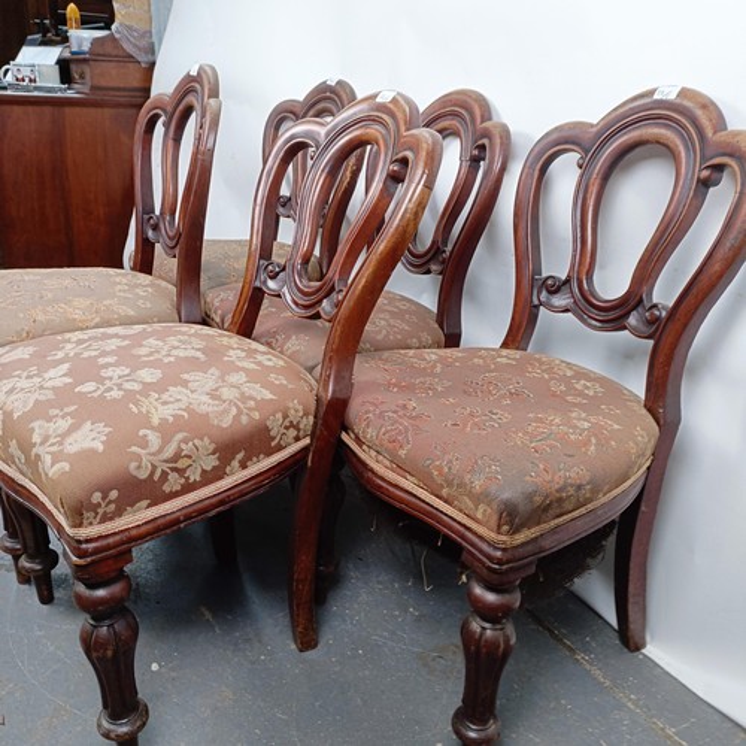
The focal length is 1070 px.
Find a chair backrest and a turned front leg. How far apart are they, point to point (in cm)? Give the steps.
Chair backrest: pixel (361, 232), depth: about 161.5 cm
Turned front leg: pixel (485, 658), depth: about 148.5 cm
Offset in the image plane: about 63.5 cm
Depth offset = 161.5 - 148.5 = 13.0 cm
Distance = sqrt(offset in the image plane^2 + depth offset^2) = sqrt(63.5^2 + 13.0^2) = 64.8 cm
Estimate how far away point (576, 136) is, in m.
1.816
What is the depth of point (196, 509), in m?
1.501
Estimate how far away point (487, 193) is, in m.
1.985
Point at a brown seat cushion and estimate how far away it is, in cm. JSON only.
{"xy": [499, 434], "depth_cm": 148.3}
